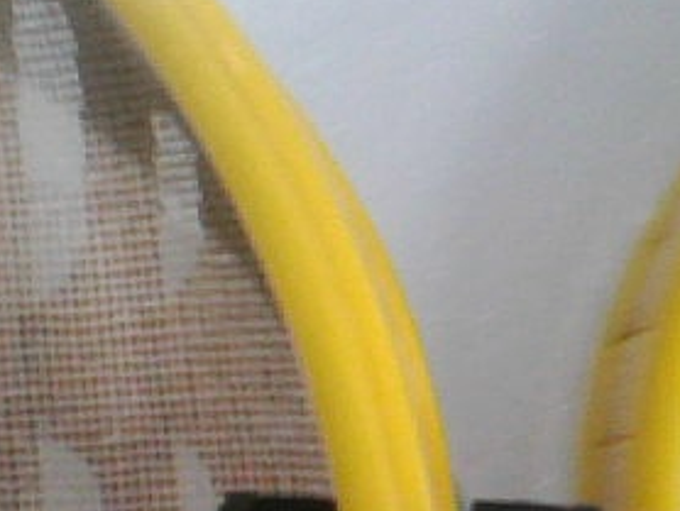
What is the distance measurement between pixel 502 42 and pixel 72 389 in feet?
0.379

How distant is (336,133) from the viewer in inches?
9.38

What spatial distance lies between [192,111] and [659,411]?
0.297 feet

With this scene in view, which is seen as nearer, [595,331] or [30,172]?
[30,172]

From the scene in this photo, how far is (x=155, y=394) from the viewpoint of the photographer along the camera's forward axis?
0.167m

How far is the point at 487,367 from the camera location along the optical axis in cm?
22.9

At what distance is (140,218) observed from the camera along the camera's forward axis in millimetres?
168

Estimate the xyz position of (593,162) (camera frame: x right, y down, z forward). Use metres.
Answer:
(0.050, -0.018, 0.234)

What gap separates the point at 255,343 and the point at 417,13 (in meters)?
0.103

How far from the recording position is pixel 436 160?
23.6 cm

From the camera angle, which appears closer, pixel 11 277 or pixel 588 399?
pixel 11 277

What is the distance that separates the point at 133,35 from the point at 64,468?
8.6 cm

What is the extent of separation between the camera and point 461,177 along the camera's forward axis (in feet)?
0.772

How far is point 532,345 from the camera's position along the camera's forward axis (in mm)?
229

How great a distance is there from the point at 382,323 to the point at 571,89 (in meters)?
0.148

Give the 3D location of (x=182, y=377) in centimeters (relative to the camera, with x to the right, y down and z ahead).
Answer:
(-2.2, 1.7, 16.6)

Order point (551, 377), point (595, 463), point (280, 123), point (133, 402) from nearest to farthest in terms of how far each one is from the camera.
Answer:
point (280, 123) → point (133, 402) → point (595, 463) → point (551, 377)

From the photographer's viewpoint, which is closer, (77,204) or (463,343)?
(77,204)

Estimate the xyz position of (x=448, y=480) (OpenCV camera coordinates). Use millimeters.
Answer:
(10, 22, 114)

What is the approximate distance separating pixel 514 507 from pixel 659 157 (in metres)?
0.139

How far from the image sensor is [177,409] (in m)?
0.166

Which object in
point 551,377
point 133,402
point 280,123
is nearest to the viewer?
point 280,123

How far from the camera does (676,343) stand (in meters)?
0.166
